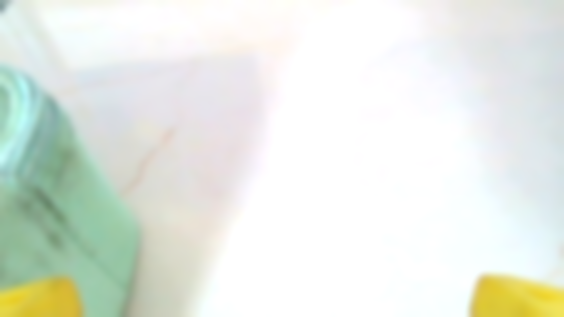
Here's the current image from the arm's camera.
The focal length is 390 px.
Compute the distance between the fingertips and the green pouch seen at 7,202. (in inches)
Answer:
Roughly 3.1in.
